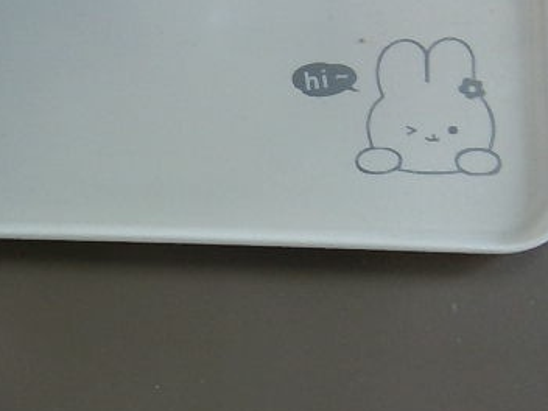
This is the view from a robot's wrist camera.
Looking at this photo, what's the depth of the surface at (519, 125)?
Approximately 0.325 m
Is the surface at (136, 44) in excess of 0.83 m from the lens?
No
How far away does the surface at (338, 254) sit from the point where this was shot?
Approximately 0.313 m
